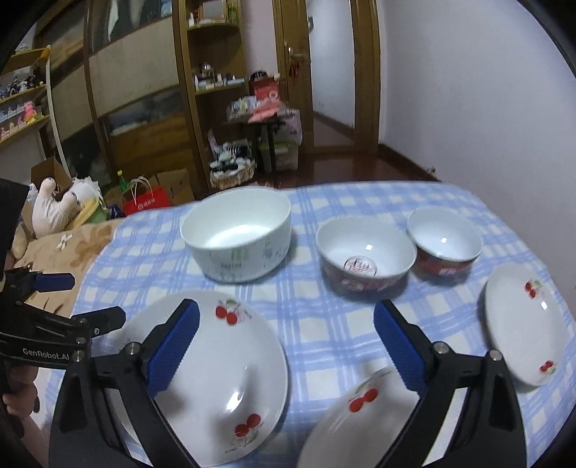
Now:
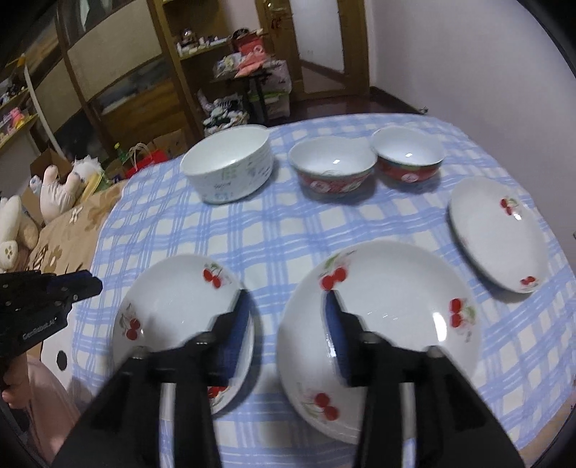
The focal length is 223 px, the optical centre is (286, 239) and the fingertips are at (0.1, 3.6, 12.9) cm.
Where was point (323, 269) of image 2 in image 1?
[353, 394]
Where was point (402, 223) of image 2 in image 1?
[436, 326]
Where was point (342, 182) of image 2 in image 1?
[380, 283]
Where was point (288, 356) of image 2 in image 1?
out of view
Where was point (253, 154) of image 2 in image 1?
[272, 233]
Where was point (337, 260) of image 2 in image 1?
[369, 383]
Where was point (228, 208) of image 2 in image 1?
[235, 291]
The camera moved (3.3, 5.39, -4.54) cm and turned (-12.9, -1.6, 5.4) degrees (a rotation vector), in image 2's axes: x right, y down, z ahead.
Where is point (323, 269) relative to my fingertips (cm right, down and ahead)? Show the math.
Match in image 1: (353, 394)
Lens distortion: too large to triangulate
Depth by eye: about 20.6 cm
Right of the camera = (x - centre x) * depth / focal length = (323 - 286) * 20.6 / 223 = 3.4 cm
Down from the camera = (y - centre y) * depth / focal length = (269 - 239) * 20.6 / 223 = 2.8 cm
Offset = (right, down, depth) - fingertips = (3.4, 2.8, 20.6) - (0.1, 3.6, 12.9) = (3.3, -0.8, 7.7) cm
Would the fingertips close on that exact spot? no
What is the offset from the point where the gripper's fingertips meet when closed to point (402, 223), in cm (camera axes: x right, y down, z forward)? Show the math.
Match in image 1: (436, 326)
Lens distortion: too large to triangulate
Depth by eye: about 24.1 cm
Right of the camera: about 13.9 cm
Down from the camera: about -1.9 cm
Offset = (right, down, depth) - fingertips = (13.9, -1.9, 24.1) - (0.1, 3.6, 12.9) = (13.8, -5.5, 11.2) cm
Would the fingertips close on that exact spot? no
